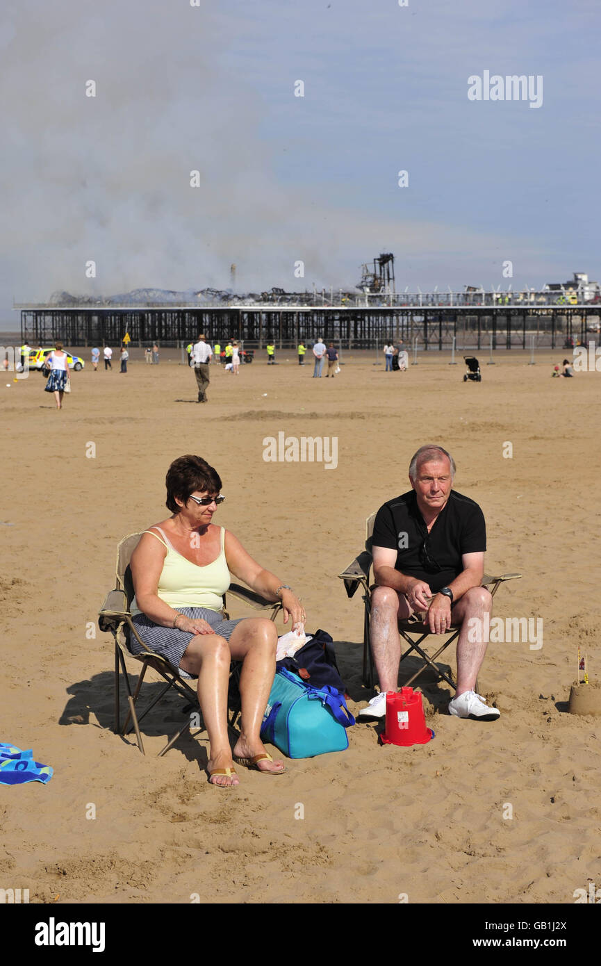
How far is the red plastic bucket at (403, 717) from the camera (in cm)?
479.3
